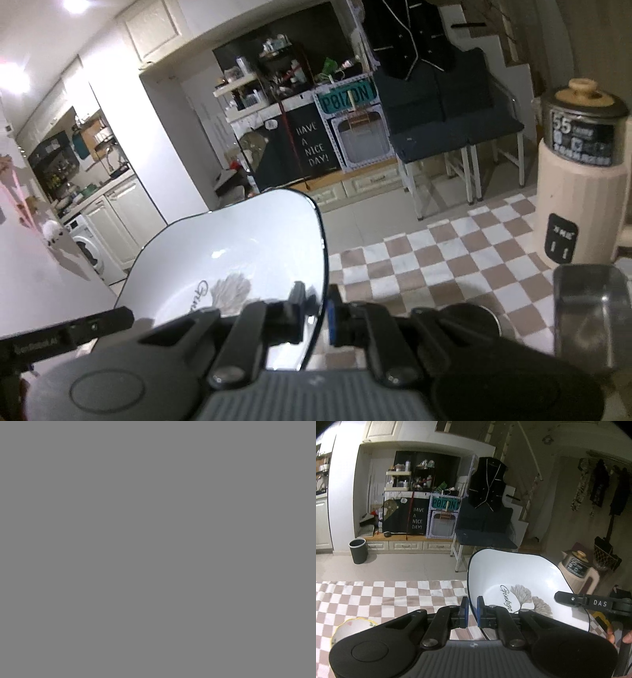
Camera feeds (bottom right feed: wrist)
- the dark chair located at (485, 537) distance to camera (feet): 6
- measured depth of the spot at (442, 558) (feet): 7
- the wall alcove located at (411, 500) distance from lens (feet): 5
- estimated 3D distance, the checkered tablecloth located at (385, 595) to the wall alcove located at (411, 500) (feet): 5
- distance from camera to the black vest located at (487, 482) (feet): 6
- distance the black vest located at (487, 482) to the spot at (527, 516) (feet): 4
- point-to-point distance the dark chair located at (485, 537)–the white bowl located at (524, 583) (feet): 6
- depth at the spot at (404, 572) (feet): 5
